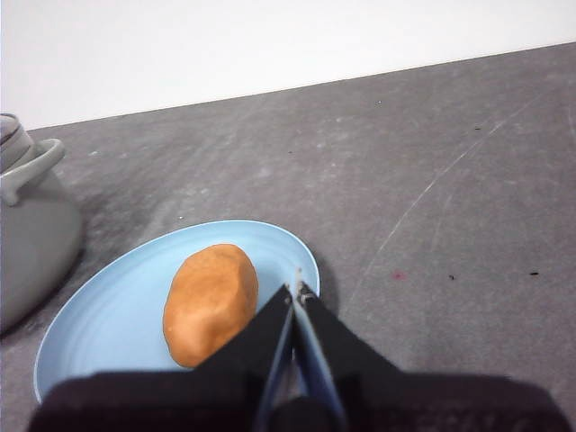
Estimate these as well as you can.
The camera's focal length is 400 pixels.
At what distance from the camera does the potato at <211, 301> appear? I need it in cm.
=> 23.9 cm, roughly.
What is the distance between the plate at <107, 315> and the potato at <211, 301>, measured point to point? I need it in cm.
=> Straight line: 13.4 cm.
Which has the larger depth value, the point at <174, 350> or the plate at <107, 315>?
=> My answer is the plate at <107, 315>.
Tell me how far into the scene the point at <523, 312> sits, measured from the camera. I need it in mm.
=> Estimated at 253 mm.
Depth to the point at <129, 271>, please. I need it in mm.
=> Roughly 351 mm from the viewpoint.
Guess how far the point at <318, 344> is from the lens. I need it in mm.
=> About 89 mm from the camera.
